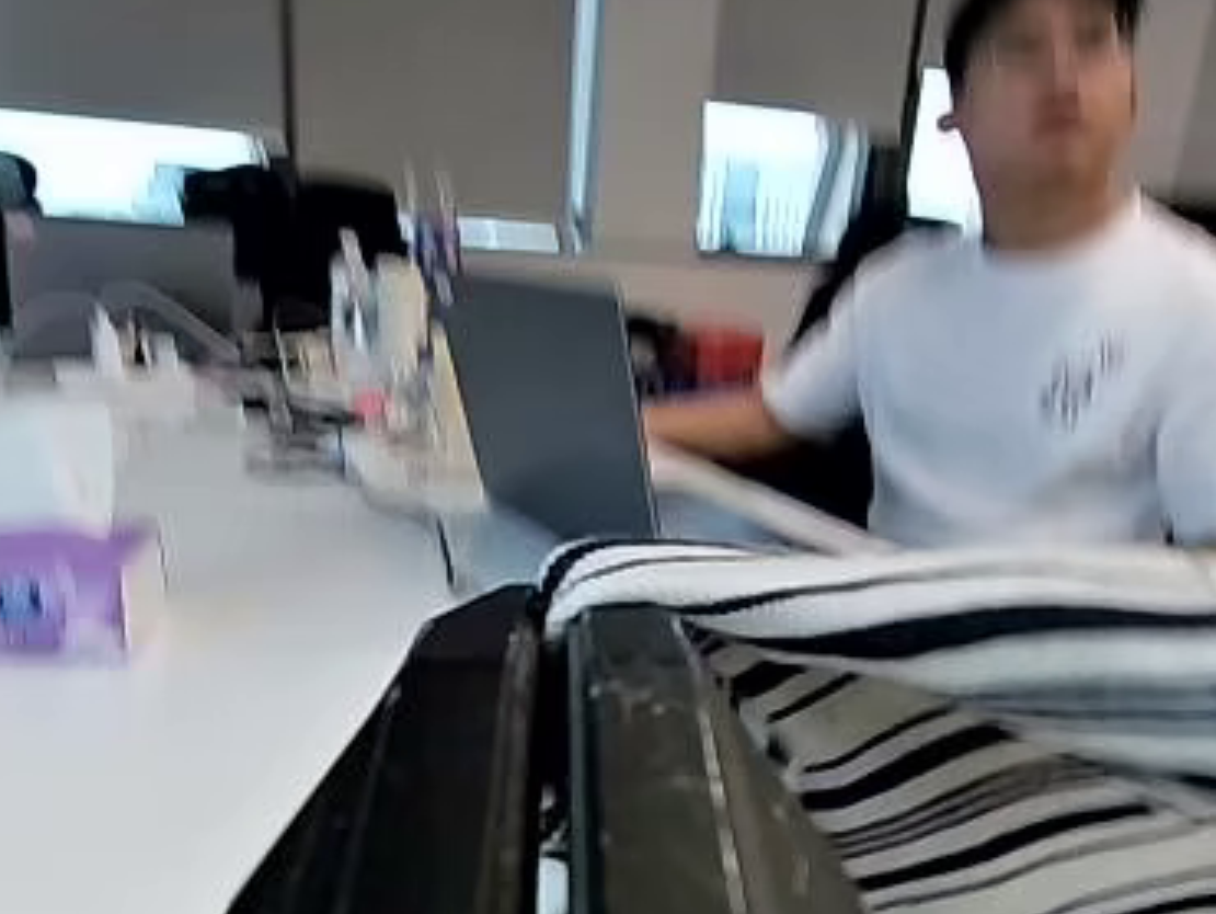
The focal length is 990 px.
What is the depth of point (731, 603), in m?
0.100
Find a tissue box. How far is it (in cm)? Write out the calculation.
Location: (21, 593)
Edge pixels: (36, 530), (36, 655)
Size in the image = 655 − 530 = 125 px
Physical size ≈ 7.9 cm
Distance from the camera = focal length × physical size / size in the image = 990 × 7.9 / 125 = 62.6 cm
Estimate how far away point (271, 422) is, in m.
1.314
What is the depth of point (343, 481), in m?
1.074
